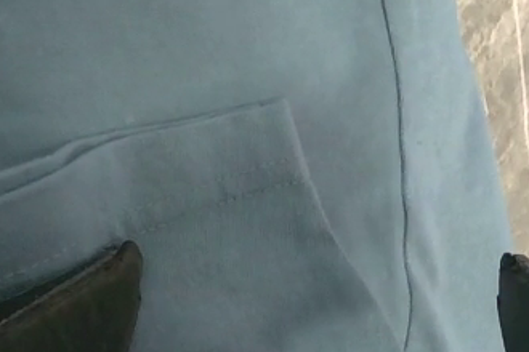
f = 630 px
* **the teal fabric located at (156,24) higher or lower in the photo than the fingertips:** Higher
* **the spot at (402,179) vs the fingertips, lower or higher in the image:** Higher
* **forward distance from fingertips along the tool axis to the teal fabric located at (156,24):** 52mm
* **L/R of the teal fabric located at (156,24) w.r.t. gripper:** Left
